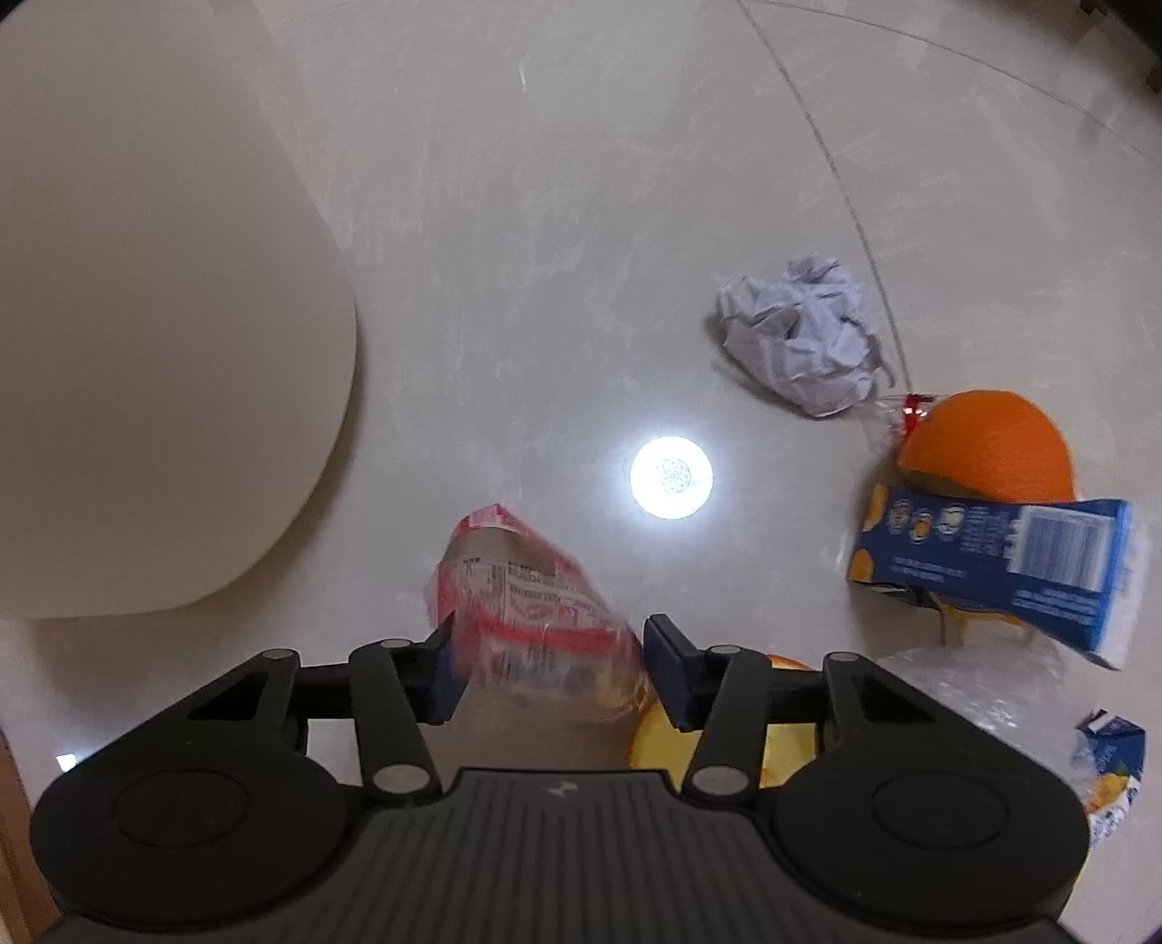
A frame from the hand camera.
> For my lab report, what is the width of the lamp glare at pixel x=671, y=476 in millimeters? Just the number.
34
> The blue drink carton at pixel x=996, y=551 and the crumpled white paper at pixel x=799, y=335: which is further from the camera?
crumpled white paper
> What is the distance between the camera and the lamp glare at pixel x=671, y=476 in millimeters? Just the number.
209
